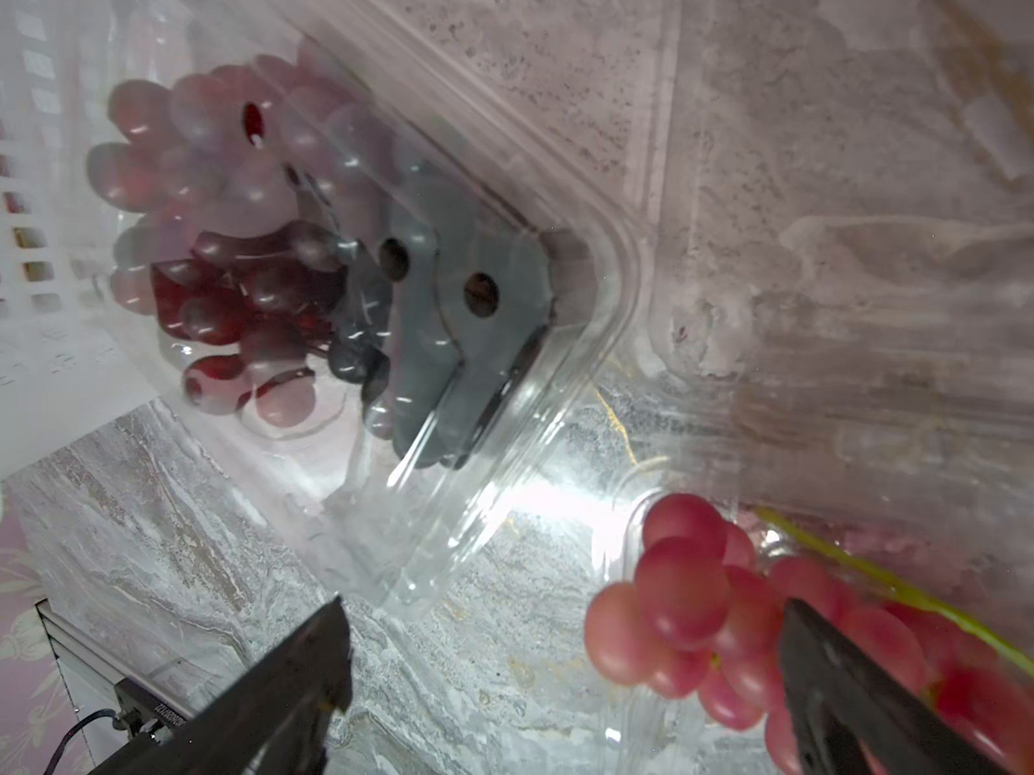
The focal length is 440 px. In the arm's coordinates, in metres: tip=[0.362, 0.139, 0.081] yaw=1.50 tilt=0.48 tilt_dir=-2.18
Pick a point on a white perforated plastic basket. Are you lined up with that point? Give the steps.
White perforated plastic basket: pixel (43, 368)
Spot straight below the gripper: (638, 485)
Gap right in the image ≈ -0.196 m
Gap up in the image ≈ 0.038 m
Image right, in the arm's axes = (cos(yaw), sin(yaw)) = (cos(1.50), sin(1.50)) = (0.071, 0.997)
Image up, in the arm's axes = (-sin(yaw), cos(yaw)) = (-0.997, 0.071)
Move = gap right · image right + gap up · image up = -0.196 · (0.071, 0.997) + 0.038 · (-0.997, 0.071) = (-0.052, -0.193) m
New position = tip + move = (0.362, 0.139) + (-0.052, -0.193) = (0.310, -0.054) m
Distance to move = √((-0.052)² + (-0.193)²) = 0.200 m
Lined up (within 0.02 m)? 0.200 ≥ 0.02, so no
